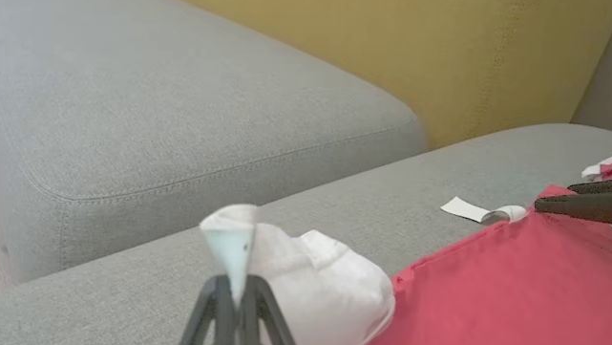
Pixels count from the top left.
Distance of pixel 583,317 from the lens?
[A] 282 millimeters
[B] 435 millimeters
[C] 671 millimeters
A

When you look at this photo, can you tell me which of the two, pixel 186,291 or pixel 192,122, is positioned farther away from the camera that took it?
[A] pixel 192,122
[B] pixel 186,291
A

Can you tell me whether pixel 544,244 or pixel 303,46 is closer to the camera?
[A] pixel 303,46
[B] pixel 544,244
B

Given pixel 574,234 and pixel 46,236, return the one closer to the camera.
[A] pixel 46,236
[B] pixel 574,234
B

